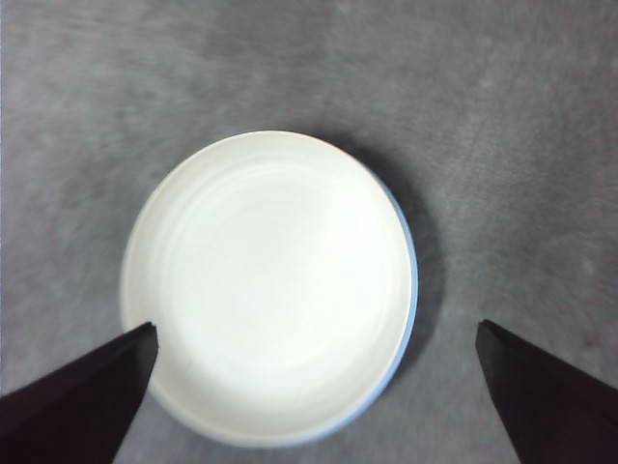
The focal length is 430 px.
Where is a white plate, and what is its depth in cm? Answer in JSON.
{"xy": [268, 266], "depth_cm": 30.2}
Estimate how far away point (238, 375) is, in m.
0.297
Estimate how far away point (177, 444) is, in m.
0.321
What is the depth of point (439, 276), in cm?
26.5
